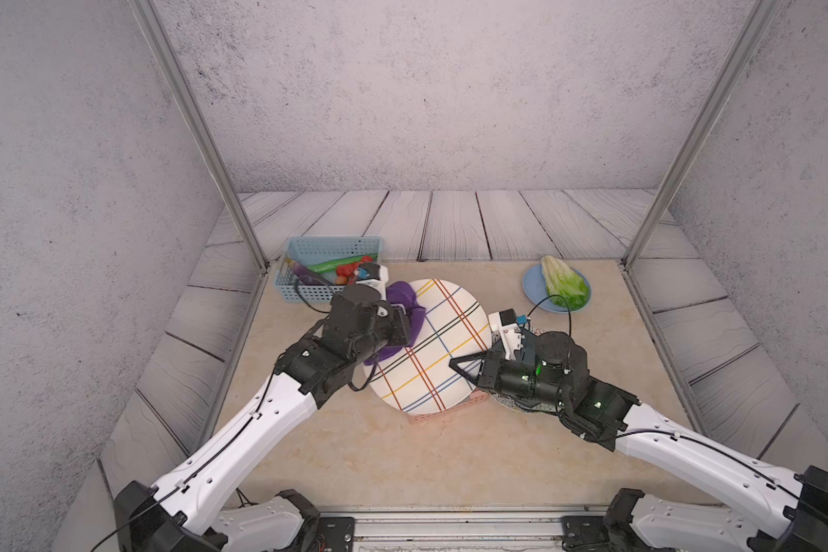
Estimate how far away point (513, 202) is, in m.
1.111
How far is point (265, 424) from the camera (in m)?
0.453
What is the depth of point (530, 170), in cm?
103.4
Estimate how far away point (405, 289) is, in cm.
74.1
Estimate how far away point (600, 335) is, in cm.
106.0
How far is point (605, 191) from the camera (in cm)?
108.7
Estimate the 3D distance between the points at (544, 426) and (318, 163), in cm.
86.0
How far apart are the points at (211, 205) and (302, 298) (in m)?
0.625
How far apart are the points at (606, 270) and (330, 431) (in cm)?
93.6
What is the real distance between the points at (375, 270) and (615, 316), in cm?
77.6
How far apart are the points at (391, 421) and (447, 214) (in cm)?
59.4
